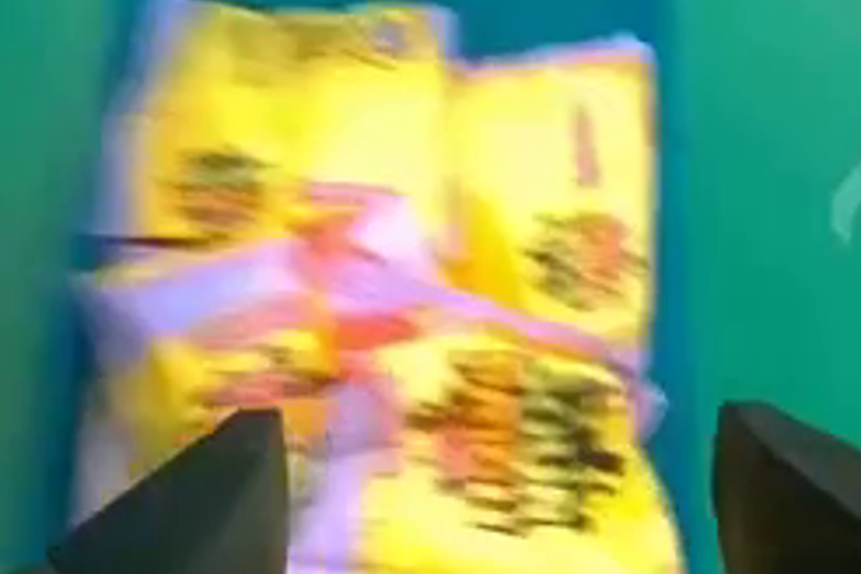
Before I do anything, I need to know how wide the yellow Sour Patch packet @ [547, 106] is.
[A] 43 mm
[B] 4 mm
[C] 20 mm
[D] 9 mm
A

Compute the depth of the yellow Sour Patch packet @ [547, 106] in camera coordinates.
[A] 266 mm
[B] 387 mm
A

